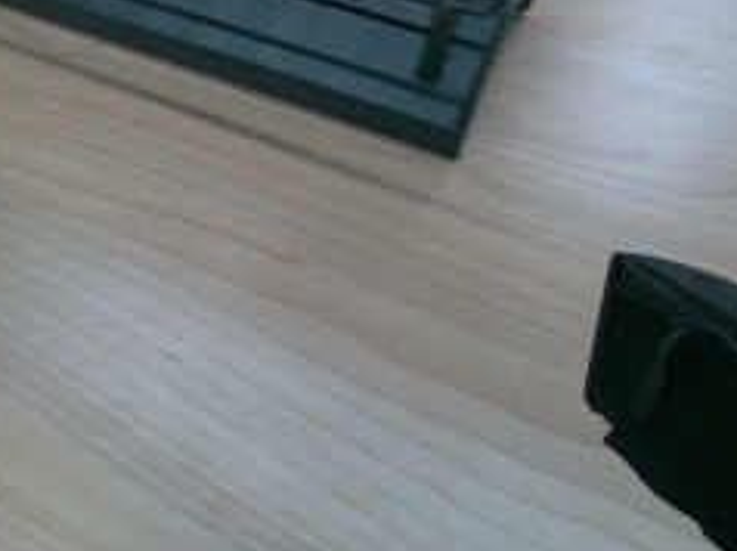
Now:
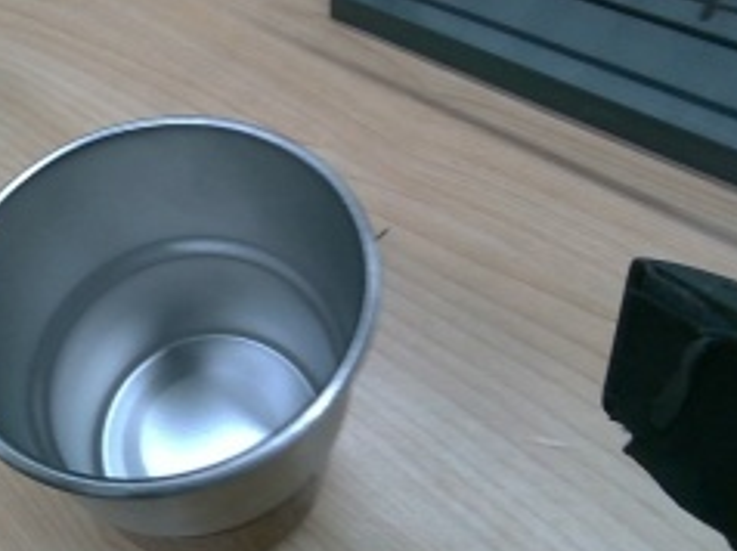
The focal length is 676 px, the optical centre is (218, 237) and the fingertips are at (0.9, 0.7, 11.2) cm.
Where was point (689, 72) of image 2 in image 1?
[258, 17]
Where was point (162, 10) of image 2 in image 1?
out of view
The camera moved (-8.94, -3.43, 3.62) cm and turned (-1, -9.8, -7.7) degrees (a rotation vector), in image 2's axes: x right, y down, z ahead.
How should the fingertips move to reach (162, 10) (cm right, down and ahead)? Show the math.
In image 1: out of view, so can't triangulate
Depth by eye ≈ 30.5 cm
Right of the camera = (x − centre x) × depth ÷ focal length = (162 − 218) × 30.5 ÷ 676 = -2.5 cm
Down from the camera = (y − centre y) × depth ÷ focal length = (10 − 237) × 30.5 ÷ 676 = -10.2 cm
From the fingertips = (right, down, depth) − fingertips = (-2.5, -10.2, 30.5) − (0.9, 0.7, 11.2) = (-3.4, -10.9, 19.3) cm
Between the fingers? no
